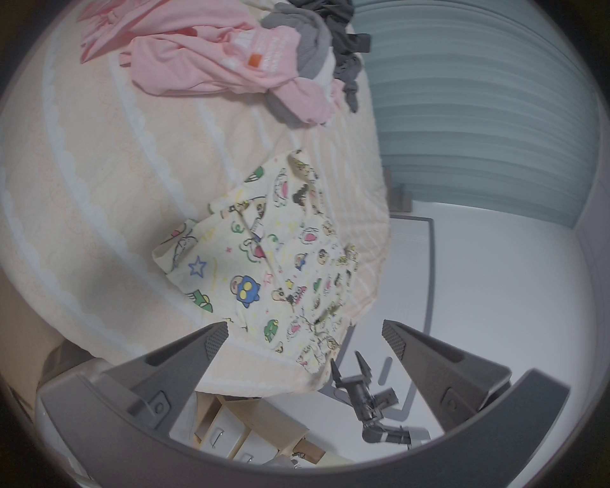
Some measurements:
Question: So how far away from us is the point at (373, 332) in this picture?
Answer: 83.1 cm

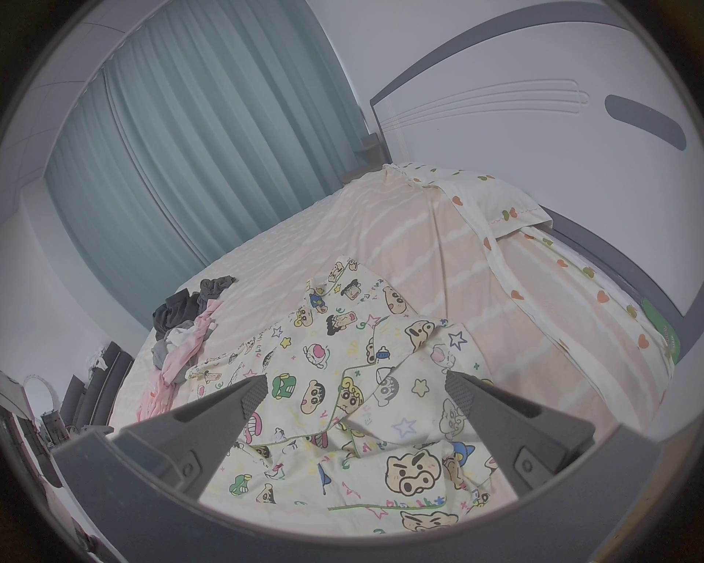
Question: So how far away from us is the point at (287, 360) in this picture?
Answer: 31.6 cm

